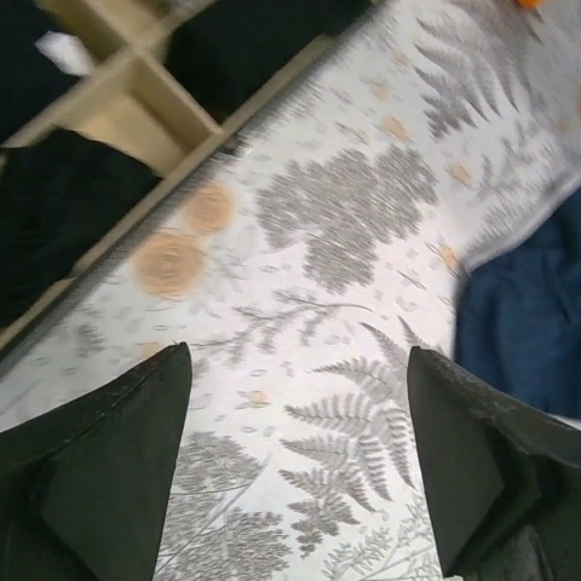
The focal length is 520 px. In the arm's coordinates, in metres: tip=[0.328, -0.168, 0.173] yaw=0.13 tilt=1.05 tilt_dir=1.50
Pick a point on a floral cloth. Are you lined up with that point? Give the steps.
Floral cloth: at (423, 151)
Where the gripper would land if it went straight down: (210, 366)
Error right in the picture ≈ 0.141 m
Error up in the picture ≈ 0.149 m
Picture right, in the arm's axes = (cos(yaw), sin(yaw)) = (cos(0.13), sin(0.13)) = (0.992, 0.130)
Picture up, in the arm's axes = (-sin(yaw), cos(yaw)) = (-0.130, 0.992)
Move = error right * picture right + error up * picture up = 0.141 * (0.992, 0.130) + 0.149 * (-0.130, 0.992) = (0.121, 0.166) m
Goal = tip + move = (0.328, -0.168) + (0.121, 0.166) = (0.449, -0.002) m
Distance to move = sqrt(0.121^2 + 0.166^2) = 0.205 m
Lined up (within 0.02 m)? 0.205 >= 0.02, so no
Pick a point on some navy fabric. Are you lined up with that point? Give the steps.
Navy fabric: at (558, 314)
Where the gripper would land if it went straight down: (210, 366)
Error right in the picture ≈ 0.247 m
Error up in the picture ≈ 0.038 m
Picture right, in the arm's axes = (cos(yaw), sin(yaw)) = (cos(0.13), sin(0.13)) = (0.992, 0.130)
Picture up, in the arm's axes = (-sin(yaw), cos(yaw)) = (-0.130, 0.992)
Move = error right * picture right + error up * picture up = 0.247 * (0.992, 0.130) + 0.038 * (-0.130, 0.992) = (0.240, 0.070) m
Goal = tip + move = (0.328, -0.168) + (0.240, 0.070) = (0.568, -0.098) m
Distance to move = sqrt(0.240^2 + 0.070^2) = 0.250 m
Lined up (within 0.02 m)? 0.250 >= 0.02, so no
